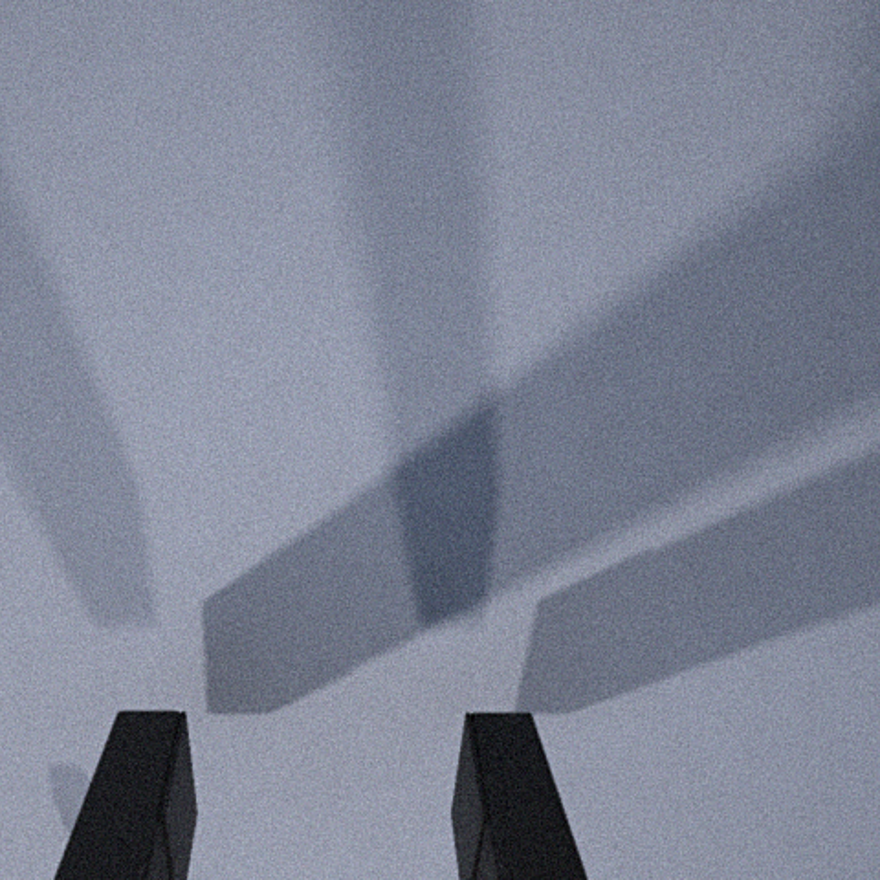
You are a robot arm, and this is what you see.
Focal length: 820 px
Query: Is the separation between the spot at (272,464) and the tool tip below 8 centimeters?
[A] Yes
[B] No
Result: [A] Yes
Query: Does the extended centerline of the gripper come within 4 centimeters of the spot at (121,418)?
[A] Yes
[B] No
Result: [B] No
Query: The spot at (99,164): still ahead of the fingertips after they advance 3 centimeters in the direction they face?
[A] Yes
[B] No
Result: [B] No
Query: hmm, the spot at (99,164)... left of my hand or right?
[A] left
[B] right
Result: [A] left
